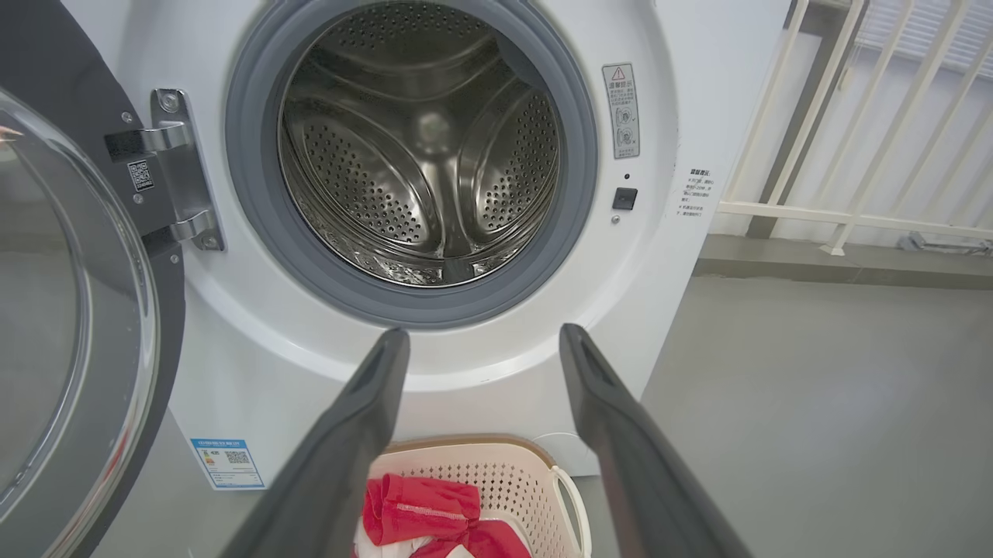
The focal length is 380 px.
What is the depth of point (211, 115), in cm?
30.5
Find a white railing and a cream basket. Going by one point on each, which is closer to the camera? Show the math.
White railing: pixel (894, 177), depth ~ 148.7 cm
Cream basket: pixel (501, 463), depth ~ 53.1 cm
Depths: 53.1 < 148.7
Closer: cream basket
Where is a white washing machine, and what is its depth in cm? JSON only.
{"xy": [429, 167], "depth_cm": 68.9}
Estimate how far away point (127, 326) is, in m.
0.224
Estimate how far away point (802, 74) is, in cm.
134.4
